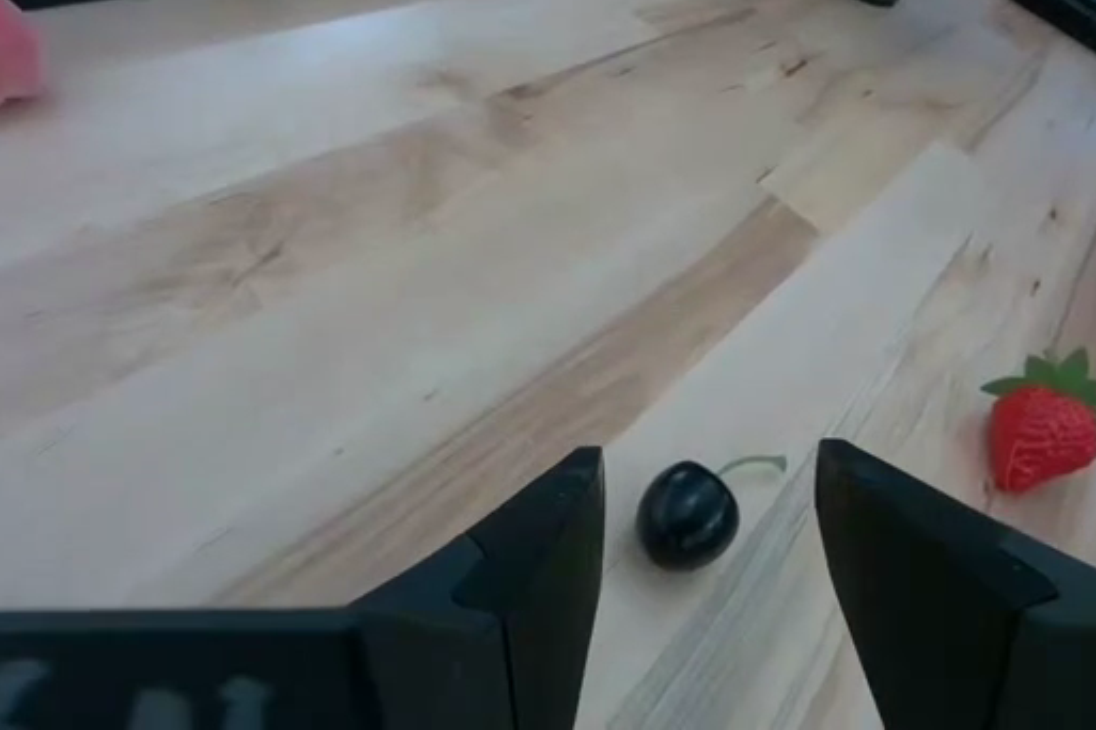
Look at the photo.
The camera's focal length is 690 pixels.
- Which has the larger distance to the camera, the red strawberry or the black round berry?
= red strawberry
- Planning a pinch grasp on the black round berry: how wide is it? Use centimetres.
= 2.5
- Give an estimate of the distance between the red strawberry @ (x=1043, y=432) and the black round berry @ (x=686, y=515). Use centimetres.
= 13.2
